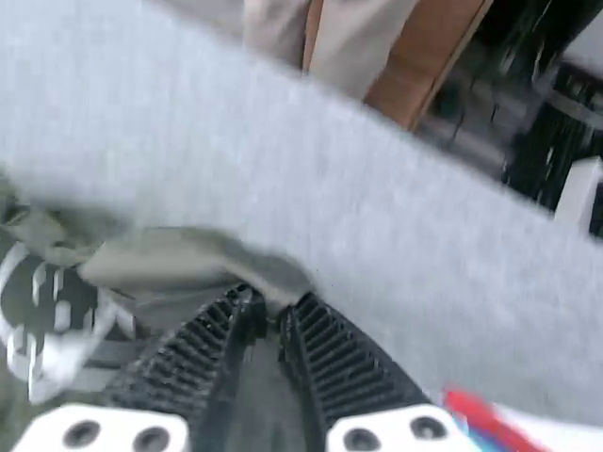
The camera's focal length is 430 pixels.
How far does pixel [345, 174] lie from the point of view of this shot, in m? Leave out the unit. 0.359
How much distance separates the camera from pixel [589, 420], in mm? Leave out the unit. 299
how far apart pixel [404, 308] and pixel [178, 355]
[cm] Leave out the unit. 25.1
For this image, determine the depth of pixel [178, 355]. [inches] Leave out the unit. 3.7
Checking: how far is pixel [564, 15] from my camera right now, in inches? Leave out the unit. 56.4
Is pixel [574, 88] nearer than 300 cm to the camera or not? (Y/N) Y.
